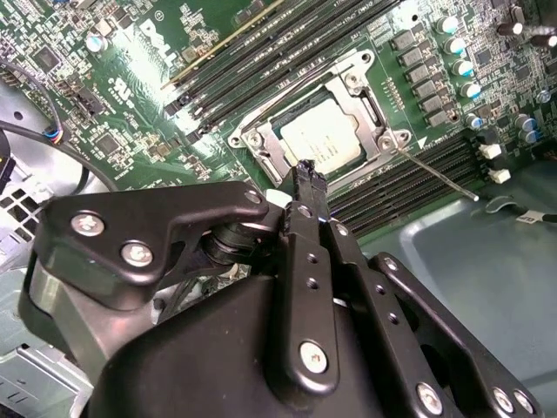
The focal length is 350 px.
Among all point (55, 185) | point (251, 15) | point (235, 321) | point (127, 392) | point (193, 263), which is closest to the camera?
point (127, 392)

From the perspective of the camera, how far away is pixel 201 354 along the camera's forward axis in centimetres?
6.2

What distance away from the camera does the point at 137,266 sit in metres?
0.068

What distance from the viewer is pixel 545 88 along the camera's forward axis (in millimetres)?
205

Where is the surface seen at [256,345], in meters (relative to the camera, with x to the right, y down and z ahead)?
(-0.004, 0.028, 0.069)

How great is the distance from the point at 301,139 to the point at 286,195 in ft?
0.278

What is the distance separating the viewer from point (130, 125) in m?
0.223

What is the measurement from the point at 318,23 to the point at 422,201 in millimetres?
136

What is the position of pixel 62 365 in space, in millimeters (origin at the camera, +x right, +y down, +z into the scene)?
(-139, 102, 220)

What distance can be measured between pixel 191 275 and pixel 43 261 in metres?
0.041

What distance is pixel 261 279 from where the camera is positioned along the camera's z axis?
8.8 centimetres

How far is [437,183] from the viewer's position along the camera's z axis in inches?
9.22

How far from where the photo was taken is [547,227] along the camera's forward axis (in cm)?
19.2

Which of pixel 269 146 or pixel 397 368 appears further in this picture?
pixel 269 146

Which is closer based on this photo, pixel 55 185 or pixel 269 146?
pixel 269 146

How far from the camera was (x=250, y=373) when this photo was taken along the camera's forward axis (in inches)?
2.50

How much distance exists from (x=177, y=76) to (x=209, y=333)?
0.180m
